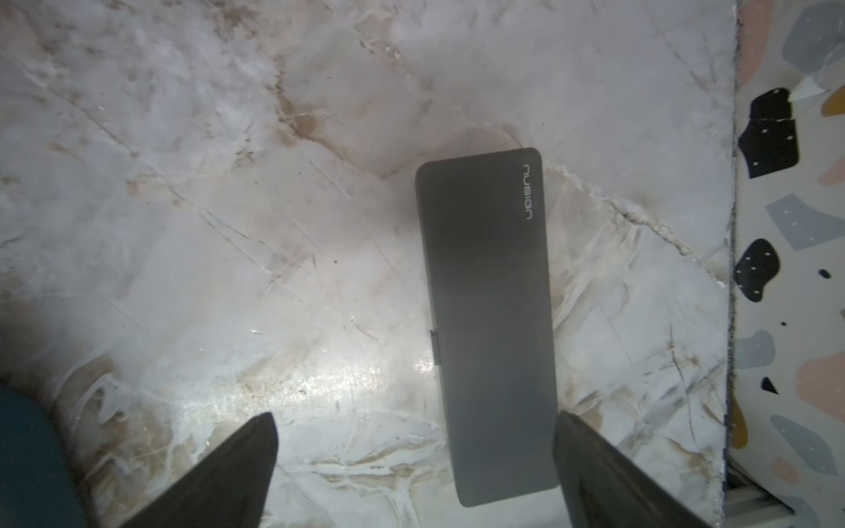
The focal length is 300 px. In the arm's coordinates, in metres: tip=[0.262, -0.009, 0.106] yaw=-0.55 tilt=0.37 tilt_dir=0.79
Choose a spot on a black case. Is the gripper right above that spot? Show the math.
Black case: pixel (479, 195)
Spot straight below the gripper: (404, 329)
Gap right in the picture ≈ 0.039 m
Gap up in the picture ≈ 0.077 m
Picture right, in the arm's axes = (cos(yaw), sin(yaw)) = (cos(-0.55), sin(-0.55)) = (0.853, -0.523)
Picture up, in the arm's axes = (-sin(yaw), cos(yaw)) = (0.523, 0.853)
Move = gap right × picture right + gap up × picture up = 0.039 × (0.853, -0.523) + 0.077 × (0.523, 0.853) = (0.074, 0.045) m
Target = tip + move = (0.262, -0.009) + (0.074, 0.045) = (0.336, 0.036) m
Length of the move = √(0.074² + 0.045²) = 0.087 m
Lined up (within 0.02 m)? 0.087 ≥ 0.02, so no
